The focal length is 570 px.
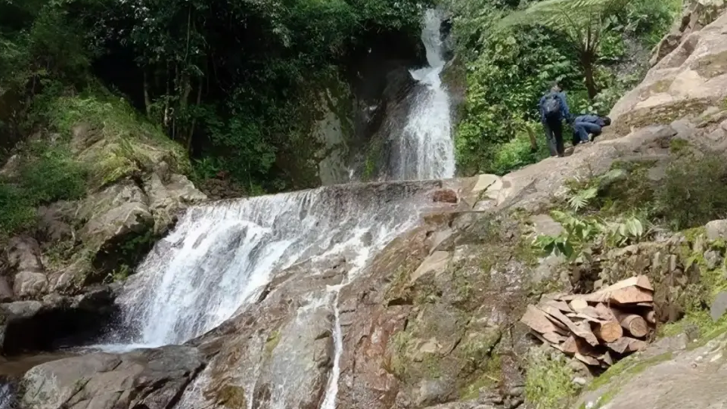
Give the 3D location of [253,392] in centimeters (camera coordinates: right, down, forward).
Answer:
(-134, 229, 696)

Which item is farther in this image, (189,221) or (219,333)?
(189,221)

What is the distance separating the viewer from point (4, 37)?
14.1m

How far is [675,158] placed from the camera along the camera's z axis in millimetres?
7208

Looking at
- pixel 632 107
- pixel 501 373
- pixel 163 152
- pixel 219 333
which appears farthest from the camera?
pixel 163 152

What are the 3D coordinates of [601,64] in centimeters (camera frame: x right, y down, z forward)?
(625, -368, 1503)

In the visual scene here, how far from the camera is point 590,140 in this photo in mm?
10317

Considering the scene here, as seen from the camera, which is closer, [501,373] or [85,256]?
[501,373]

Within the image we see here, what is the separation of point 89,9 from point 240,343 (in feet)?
38.9

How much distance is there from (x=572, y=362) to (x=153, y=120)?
13888 mm

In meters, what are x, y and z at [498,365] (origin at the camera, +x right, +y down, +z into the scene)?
(1.29, 1.54, 5.46)

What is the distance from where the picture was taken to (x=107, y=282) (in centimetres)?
1119

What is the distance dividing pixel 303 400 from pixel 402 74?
50.8ft

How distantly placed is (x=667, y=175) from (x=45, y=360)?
29.6ft

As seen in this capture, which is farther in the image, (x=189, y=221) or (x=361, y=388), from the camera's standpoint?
(x=189, y=221)

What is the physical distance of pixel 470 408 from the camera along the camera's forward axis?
17.2 ft

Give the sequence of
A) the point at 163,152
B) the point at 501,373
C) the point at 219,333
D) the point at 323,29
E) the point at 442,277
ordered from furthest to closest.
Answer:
1. the point at 323,29
2. the point at 163,152
3. the point at 219,333
4. the point at 442,277
5. the point at 501,373

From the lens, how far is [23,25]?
49.2 feet

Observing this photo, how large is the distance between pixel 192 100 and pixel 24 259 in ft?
24.1

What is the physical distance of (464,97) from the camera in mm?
17246

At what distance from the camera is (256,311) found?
845cm

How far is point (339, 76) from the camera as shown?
19.5 metres

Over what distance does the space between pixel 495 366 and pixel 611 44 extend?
1253cm
